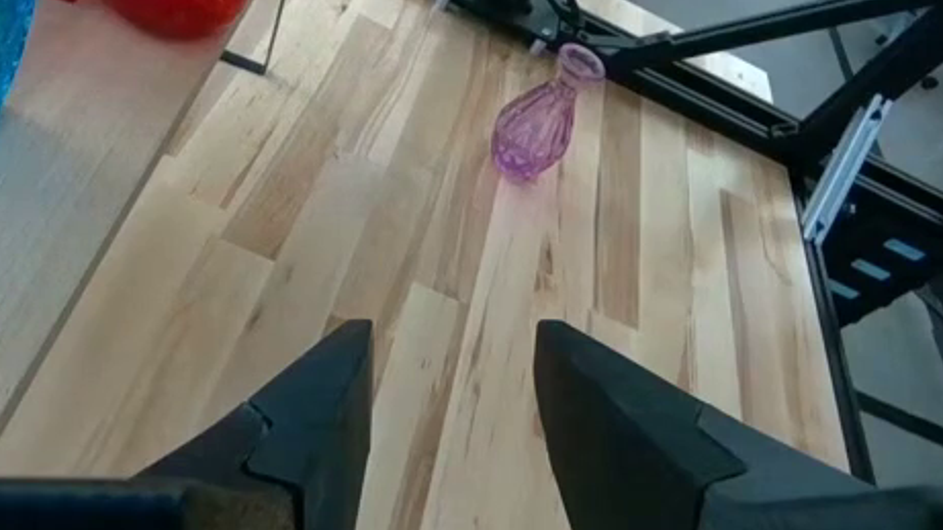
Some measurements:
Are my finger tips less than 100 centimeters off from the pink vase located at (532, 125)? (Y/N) Y.
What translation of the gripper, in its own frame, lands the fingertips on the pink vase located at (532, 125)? Right by 8.9 centimeters, then down by 4.1 centimeters, then forward by 41.9 centimeters.
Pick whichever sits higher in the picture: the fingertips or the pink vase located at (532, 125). The pink vase located at (532, 125).
